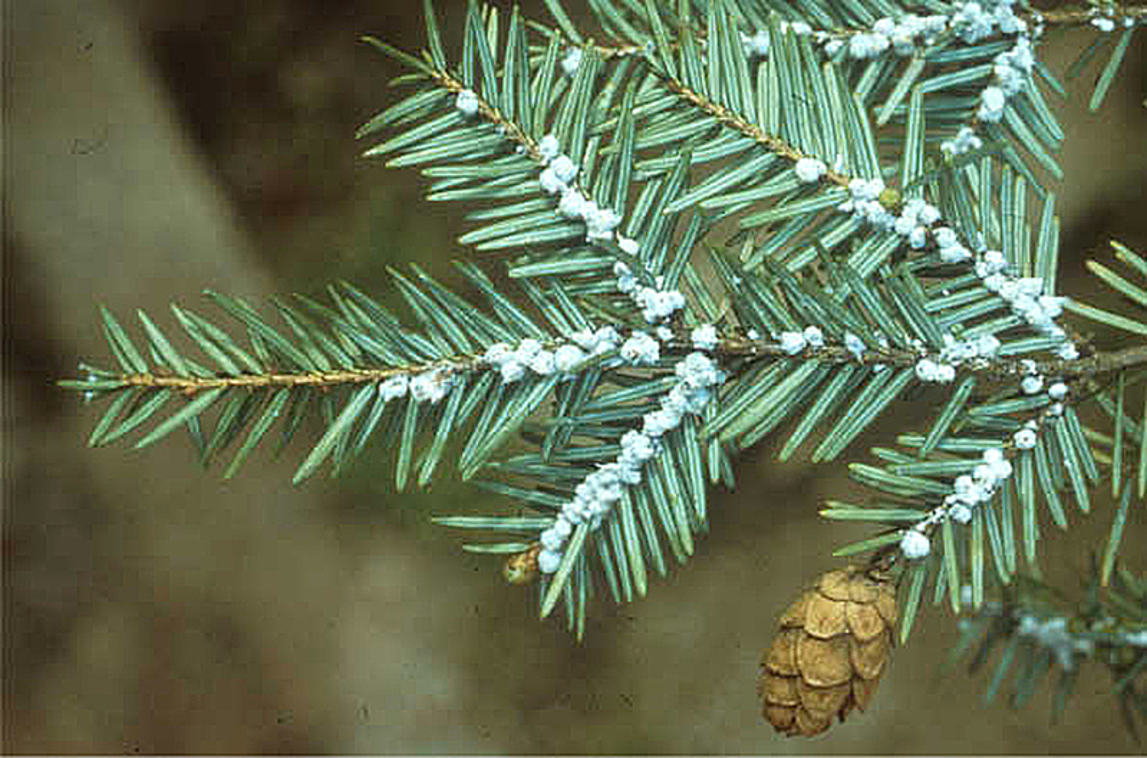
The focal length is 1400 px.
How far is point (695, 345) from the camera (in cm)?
14.1
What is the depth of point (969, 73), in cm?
15.2
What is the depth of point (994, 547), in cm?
14.2
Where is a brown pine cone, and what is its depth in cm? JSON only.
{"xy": [829, 652], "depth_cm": 14.3}
